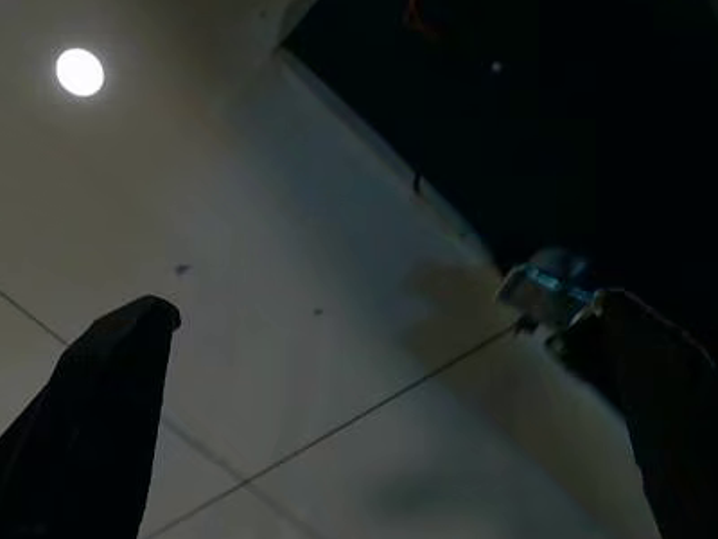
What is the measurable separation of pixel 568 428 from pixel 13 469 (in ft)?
2.77

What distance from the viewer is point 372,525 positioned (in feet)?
3.10

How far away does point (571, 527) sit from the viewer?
93.7 cm

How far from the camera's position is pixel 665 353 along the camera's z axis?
0.10m

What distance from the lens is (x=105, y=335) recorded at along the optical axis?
0.10 meters

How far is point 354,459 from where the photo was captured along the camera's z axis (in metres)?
0.89

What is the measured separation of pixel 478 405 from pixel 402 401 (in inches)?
3.32

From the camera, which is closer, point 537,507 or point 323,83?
point 323,83

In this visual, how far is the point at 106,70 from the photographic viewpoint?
64.9 centimetres

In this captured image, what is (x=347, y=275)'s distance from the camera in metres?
0.76

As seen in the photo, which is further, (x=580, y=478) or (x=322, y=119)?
(x=580, y=478)

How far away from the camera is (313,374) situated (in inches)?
32.89

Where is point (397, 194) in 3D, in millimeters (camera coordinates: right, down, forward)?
(36, -71, 695)

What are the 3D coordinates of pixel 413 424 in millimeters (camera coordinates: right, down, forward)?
(61, 177, 865)

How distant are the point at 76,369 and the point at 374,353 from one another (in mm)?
735

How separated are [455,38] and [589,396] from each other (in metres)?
0.44

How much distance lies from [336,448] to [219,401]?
149mm

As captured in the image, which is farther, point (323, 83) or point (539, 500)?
point (539, 500)

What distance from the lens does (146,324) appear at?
0.334 ft

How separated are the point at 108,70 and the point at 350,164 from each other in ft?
0.79

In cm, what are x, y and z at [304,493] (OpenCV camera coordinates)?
(-6.8, 27.2, 92.1)
